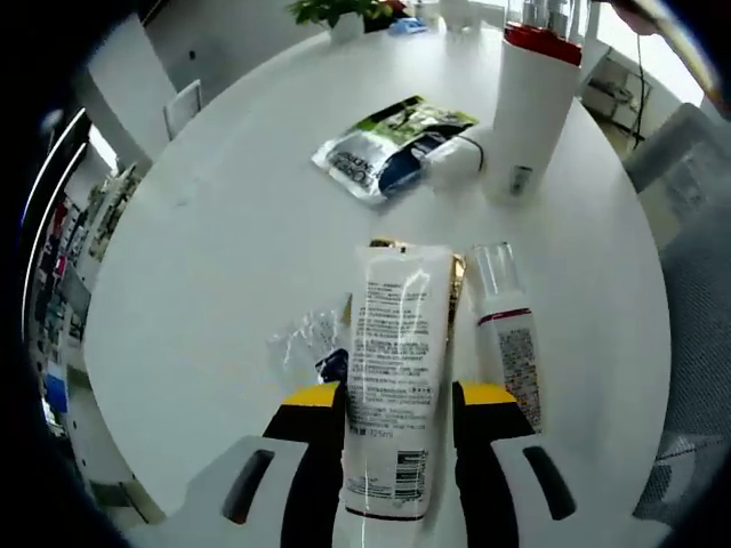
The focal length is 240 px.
Find the distance between the round white table @ (217,228) and the camera. In mm, please.
201 mm
Estimate how far the point at (400,191) lies from the round white table @ (217,228) in the physical scene. In mm, please.
189 mm
Where along the depth axis is the point at (513,314), counting from the camera (mm)?
104 mm
how far between the point at (191,257) and the point at (379,192)
In mm, please.
210 mm
